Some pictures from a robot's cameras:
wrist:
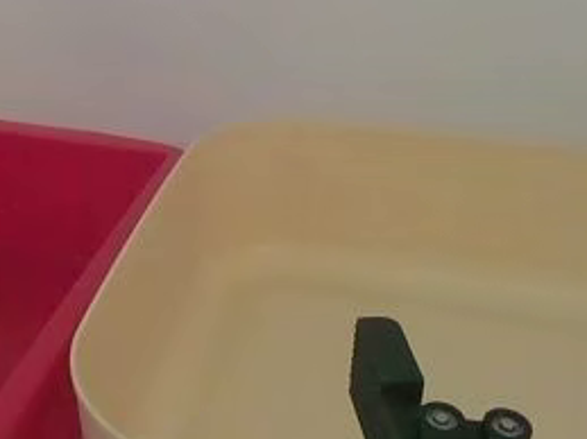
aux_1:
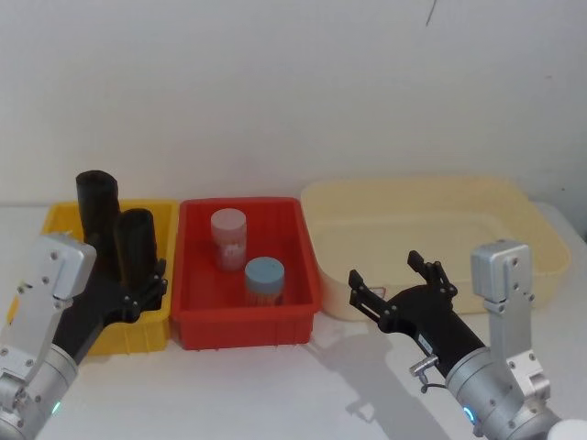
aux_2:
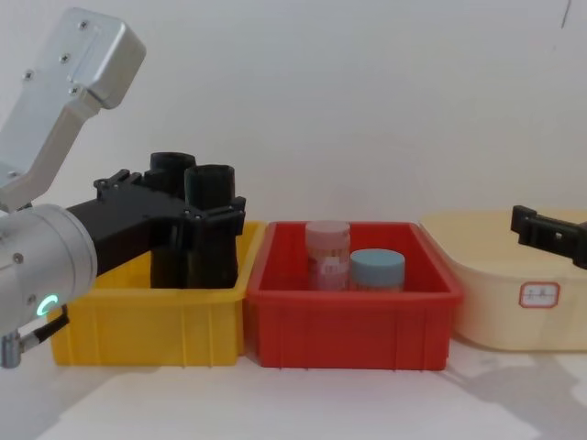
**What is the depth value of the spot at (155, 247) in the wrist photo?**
364 millimeters

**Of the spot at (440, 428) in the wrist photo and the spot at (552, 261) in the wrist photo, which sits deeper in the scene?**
the spot at (552, 261) in the wrist photo

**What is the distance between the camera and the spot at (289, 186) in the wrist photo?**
463 millimeters

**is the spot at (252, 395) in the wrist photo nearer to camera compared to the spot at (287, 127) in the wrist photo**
yes

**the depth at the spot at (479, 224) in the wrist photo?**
467 millimeters

